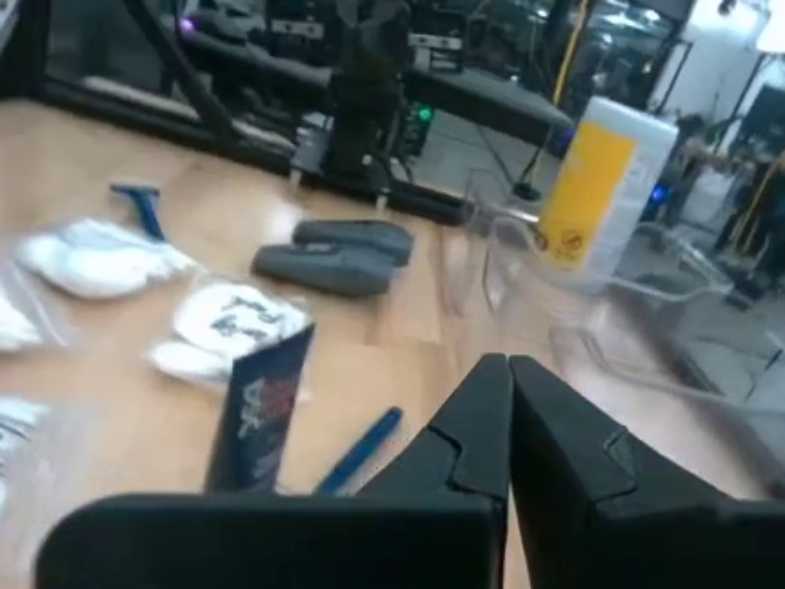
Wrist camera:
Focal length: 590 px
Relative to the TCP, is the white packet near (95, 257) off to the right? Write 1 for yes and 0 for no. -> 0
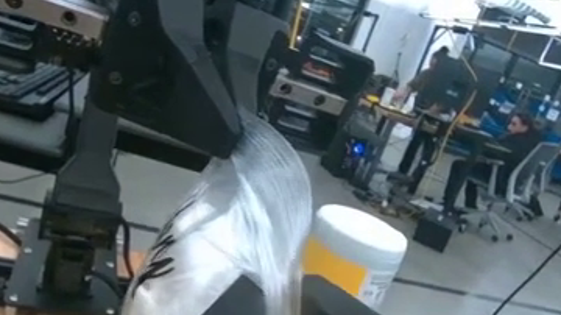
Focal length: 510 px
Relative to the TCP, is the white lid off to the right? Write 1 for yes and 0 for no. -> 1
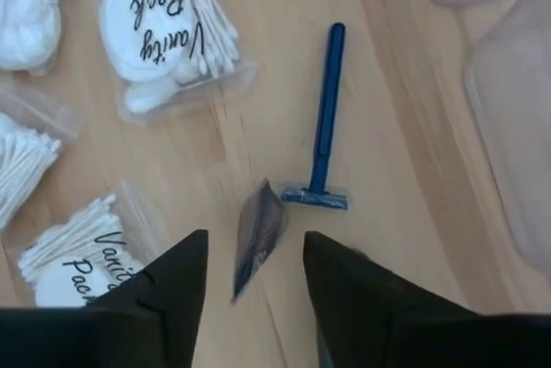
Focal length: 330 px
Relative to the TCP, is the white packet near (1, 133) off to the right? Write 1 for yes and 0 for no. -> 0
